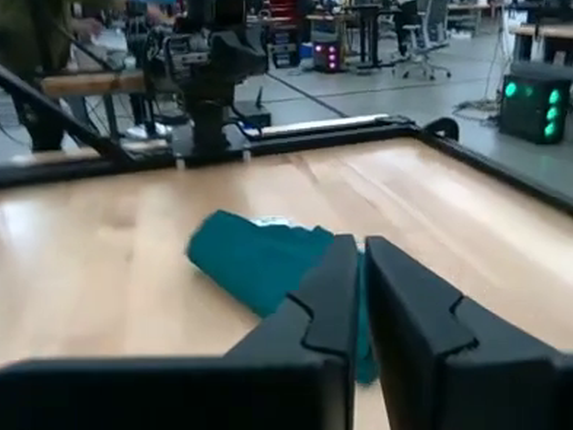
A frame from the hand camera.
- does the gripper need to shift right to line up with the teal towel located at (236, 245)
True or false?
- false
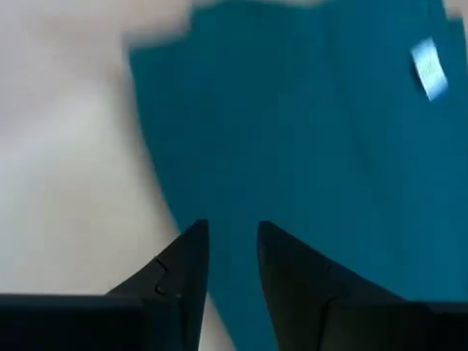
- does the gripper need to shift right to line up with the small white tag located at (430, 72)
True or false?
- true
